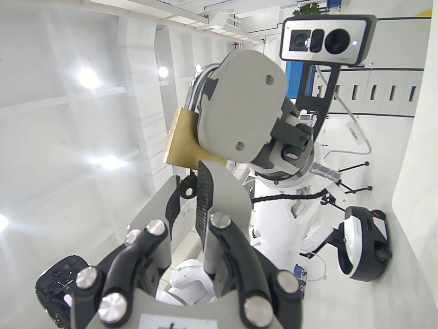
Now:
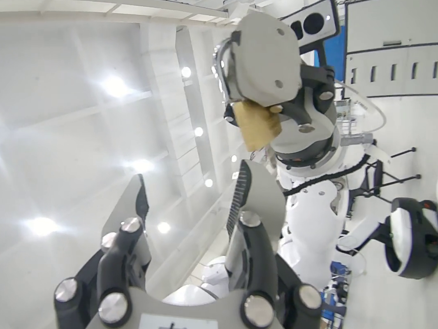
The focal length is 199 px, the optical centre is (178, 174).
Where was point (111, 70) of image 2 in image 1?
[83, 60]
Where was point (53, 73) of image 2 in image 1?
[20, 57]
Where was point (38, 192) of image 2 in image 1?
out of view
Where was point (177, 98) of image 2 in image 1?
[152, 97]
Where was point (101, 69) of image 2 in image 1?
[74, 58]
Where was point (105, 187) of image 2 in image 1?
[71, 183]
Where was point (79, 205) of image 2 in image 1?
[40, 201]
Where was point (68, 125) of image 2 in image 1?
[32, 114]
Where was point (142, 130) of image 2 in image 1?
[114, 126]
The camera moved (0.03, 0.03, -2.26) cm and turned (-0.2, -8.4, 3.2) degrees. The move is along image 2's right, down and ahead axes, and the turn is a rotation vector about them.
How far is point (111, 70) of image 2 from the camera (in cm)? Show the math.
Same point in image 1: (83, 60)
Lens distortion: small
Without the rotation = (83, 60) rotated by (0.2, 8.4, -3.2) degrees = (111, 70)
Shift in x = 111 - 111 = 0 px, too small to triangulate
Estimated depth ≈ 363.1 cm
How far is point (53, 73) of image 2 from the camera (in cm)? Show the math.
Same point in image 1: (20, 57)
Lens distortion: too large to triangulate
Estimated depth ≈ 295.1 cm
